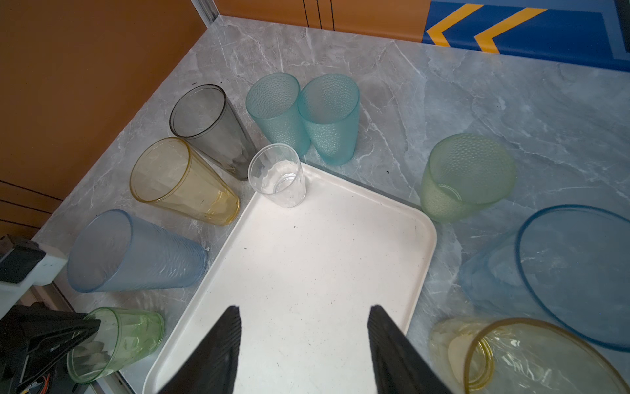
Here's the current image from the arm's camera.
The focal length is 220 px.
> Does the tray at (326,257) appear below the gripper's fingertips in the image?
No.
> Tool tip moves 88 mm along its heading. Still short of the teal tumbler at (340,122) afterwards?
yes
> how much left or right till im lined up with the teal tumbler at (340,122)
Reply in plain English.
Maybe 42 mm right.
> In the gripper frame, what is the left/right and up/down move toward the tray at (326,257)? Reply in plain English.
The gripper should go 31 mm right and 135 mm down.
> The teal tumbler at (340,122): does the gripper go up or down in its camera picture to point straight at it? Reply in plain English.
Up, in the camera frame.
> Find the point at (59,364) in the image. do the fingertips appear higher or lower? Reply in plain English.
In the image, the fingertips appear higher than the point at (59,364).
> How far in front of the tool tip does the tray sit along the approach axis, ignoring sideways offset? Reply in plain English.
I'd say 179 mm.
